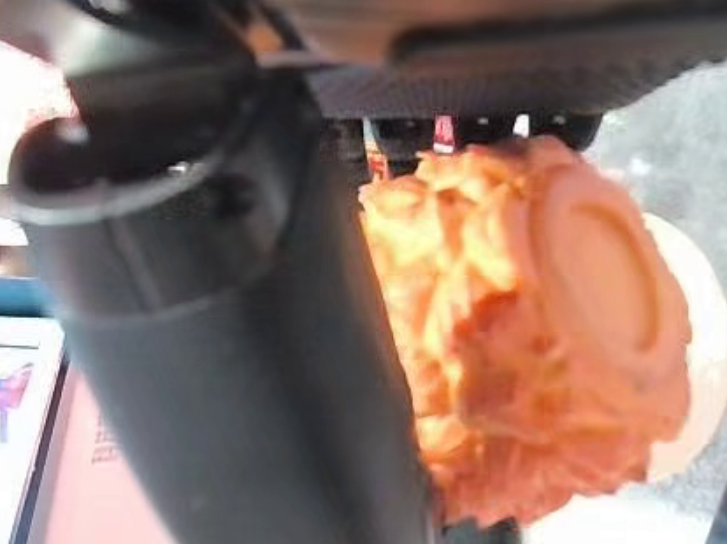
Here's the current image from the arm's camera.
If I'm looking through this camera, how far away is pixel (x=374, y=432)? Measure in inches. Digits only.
2.4
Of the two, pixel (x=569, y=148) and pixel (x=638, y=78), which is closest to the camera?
pixel (x=638, y=78)
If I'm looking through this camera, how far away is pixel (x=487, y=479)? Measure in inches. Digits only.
3.5
